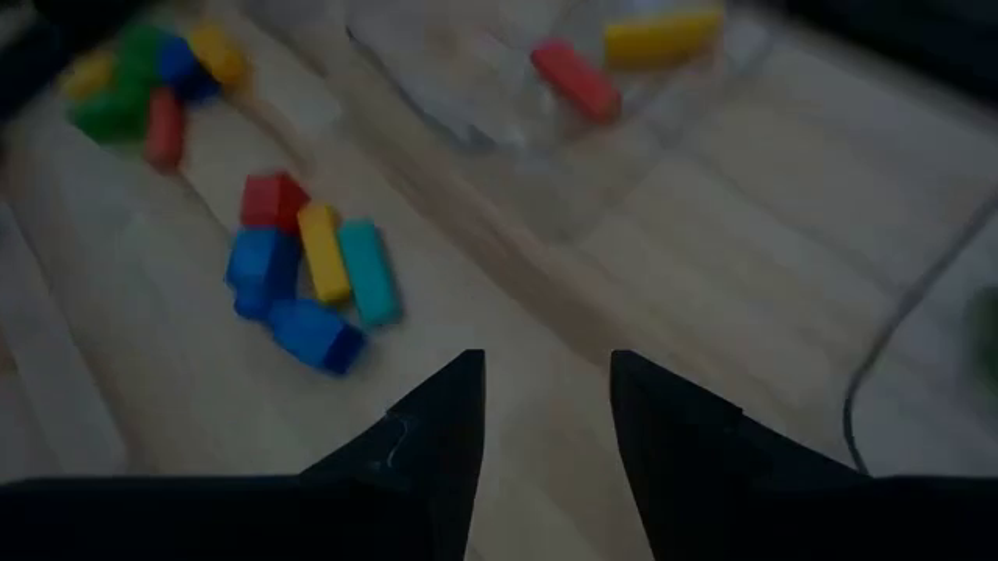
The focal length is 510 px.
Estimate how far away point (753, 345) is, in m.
0.27
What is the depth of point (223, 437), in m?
0.32
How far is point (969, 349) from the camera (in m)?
0.25
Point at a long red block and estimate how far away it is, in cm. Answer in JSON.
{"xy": [164, 133], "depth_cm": 42.3}
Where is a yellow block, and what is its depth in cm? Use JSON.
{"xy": [317, 217], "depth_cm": 35.0}
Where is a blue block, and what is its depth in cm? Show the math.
Position in the image: (317, 335)
Edges: (271, 305), (354, 361)
Apparent size = √((354 - 271)² + (361 - 305)²) = 100 px
True size ≈ 6.2 cm
Distance from the camera = focal length · true size / apparent size = 510 · 6.2 / 100 = 31.6 cm
